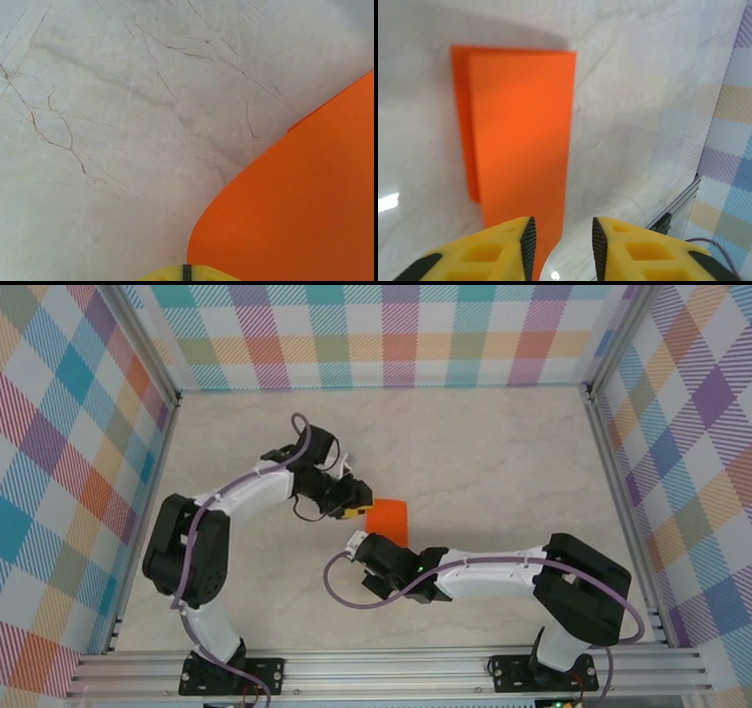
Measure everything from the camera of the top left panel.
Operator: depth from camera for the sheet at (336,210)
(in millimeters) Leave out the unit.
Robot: 126
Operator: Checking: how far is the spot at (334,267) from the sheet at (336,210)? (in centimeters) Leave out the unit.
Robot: 2.1
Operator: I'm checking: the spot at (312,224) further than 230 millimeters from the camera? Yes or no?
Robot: No.
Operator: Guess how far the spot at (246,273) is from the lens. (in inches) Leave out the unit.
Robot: 4.6
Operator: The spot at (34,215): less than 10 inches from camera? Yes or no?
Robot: Yes.
